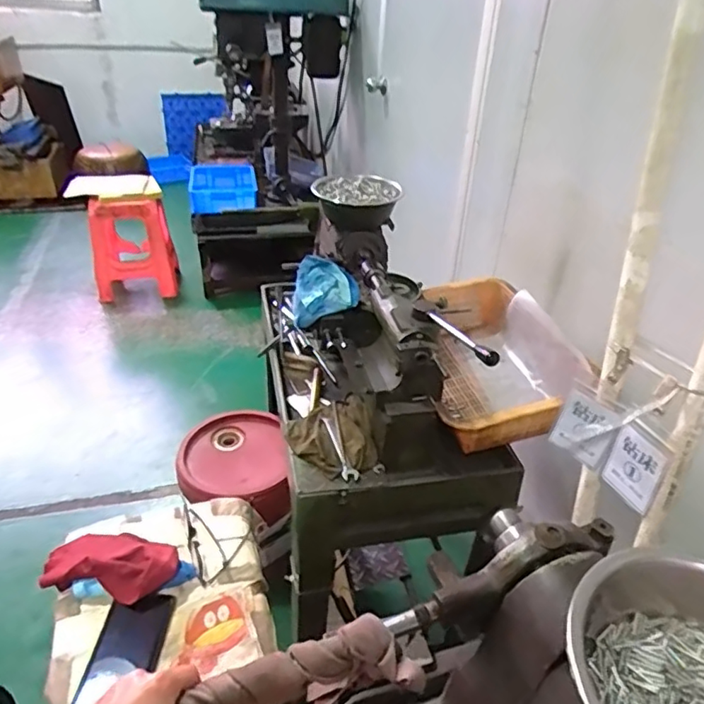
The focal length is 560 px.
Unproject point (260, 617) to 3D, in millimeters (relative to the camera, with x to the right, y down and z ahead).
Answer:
(-117, 339, 716)

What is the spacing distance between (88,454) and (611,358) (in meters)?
1.853

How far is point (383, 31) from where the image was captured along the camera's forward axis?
2.132 m

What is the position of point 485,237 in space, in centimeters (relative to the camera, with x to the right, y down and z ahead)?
(37.7, -32.3, 158.7)

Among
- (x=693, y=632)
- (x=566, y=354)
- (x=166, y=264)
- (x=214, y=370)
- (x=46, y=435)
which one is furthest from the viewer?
(x=166, y=264)

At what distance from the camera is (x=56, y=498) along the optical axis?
177.7 centimetres

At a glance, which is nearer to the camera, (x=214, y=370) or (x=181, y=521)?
(x=181, y=521)

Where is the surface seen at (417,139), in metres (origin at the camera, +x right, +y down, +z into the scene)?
(0.271, -0.881, 2.330)

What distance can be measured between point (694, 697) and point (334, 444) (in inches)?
23.72

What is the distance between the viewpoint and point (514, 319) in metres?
1.167

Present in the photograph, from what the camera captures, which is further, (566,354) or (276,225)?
(276,225)

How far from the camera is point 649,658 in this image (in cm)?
38.2

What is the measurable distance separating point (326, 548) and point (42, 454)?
144.3 centimetres

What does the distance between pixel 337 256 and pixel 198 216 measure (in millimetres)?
1810

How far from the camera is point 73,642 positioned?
26.51 inches

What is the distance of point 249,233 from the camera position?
8.944ft

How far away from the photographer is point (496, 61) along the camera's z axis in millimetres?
1345

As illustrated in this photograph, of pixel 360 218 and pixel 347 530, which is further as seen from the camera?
pixel 360 218

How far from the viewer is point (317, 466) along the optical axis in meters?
0.887

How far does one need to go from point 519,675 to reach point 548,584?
7.9 cm

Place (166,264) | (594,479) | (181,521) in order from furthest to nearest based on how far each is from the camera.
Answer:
(166,264)
(181,521)
(594,479)

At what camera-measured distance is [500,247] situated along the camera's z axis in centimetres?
152.1

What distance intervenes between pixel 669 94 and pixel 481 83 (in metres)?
1.111
